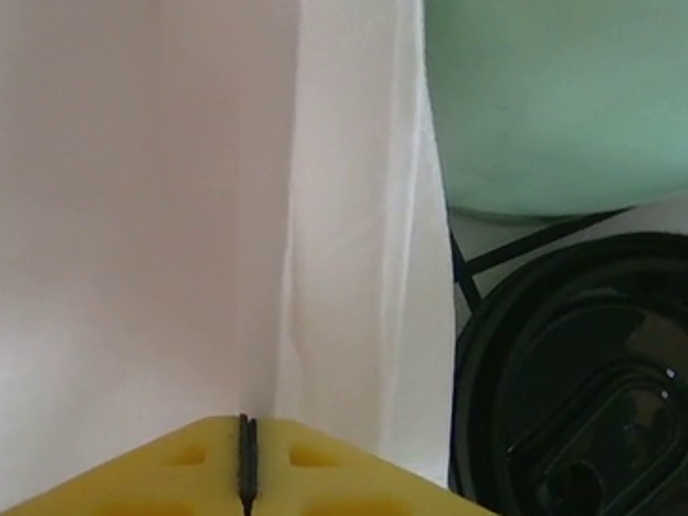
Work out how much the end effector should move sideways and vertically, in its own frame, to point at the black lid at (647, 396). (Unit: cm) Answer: right: 9.5cm / down: 5.0cm
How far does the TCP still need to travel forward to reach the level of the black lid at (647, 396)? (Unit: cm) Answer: 6.6cm
